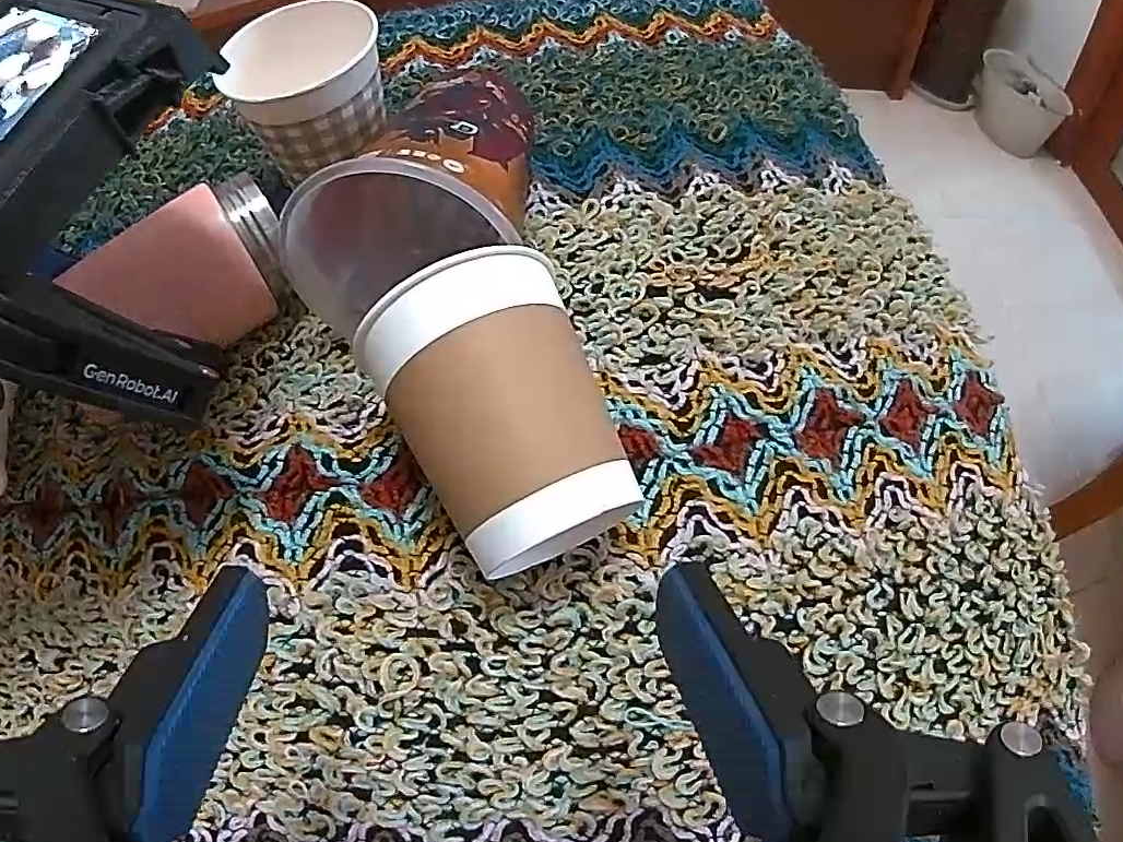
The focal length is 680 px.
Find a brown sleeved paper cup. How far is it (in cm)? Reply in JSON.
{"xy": [475, 358], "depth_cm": 18.4}
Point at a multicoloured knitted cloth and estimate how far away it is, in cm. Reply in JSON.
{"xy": [463, 827], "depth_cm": 17.7}
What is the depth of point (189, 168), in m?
0.341
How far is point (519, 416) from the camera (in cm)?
18.0
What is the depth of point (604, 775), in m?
0.179
